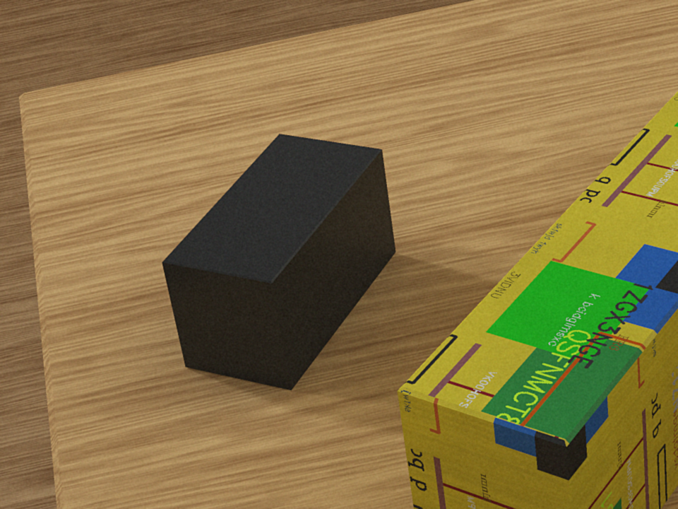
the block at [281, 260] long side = 3 in
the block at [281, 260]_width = 2 in
